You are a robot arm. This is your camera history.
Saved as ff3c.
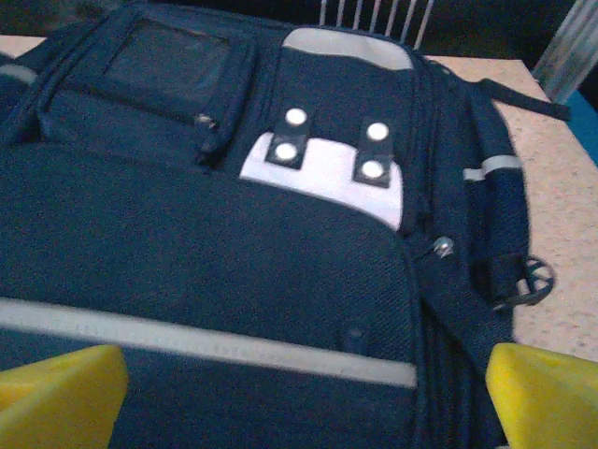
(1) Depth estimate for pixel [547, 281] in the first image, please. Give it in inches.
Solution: 7.6 inches
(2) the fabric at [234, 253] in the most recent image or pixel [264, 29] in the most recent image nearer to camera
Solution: the fabric at [234, 253] in the most recent image
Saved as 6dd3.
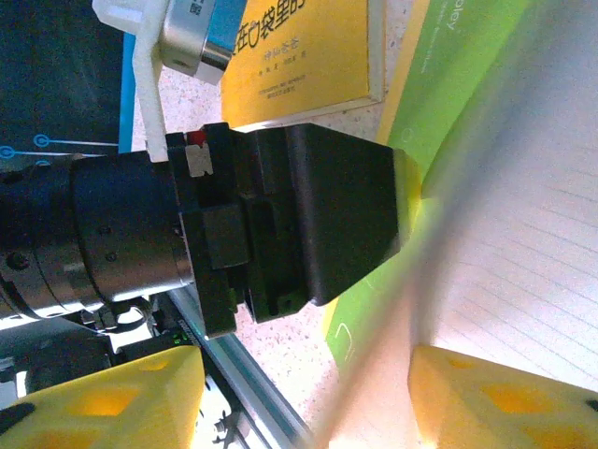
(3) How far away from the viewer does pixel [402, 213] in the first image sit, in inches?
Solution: 9.1 inches
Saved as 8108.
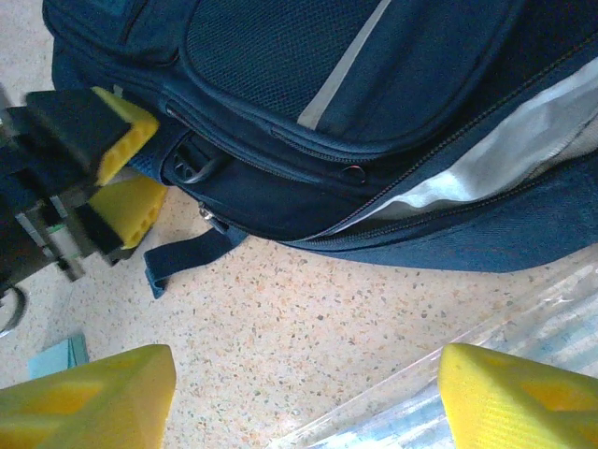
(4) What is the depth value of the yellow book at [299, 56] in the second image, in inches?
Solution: 8.2 inches
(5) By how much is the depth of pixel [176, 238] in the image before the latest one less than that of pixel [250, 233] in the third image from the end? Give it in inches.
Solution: 2.6 inches
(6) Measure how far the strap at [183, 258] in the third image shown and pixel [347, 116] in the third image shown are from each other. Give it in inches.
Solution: 6.9 inches
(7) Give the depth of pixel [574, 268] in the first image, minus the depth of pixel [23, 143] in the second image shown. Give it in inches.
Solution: -8.8 inches
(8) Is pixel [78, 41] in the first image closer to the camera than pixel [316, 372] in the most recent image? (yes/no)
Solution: no
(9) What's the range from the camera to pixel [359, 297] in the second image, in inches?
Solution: 8.3 inches
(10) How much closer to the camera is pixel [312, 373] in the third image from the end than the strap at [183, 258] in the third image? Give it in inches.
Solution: 4.9 inches
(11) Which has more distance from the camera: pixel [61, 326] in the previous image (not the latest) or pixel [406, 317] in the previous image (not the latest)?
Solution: pixel [61, 326] in the previous image (not the latest)
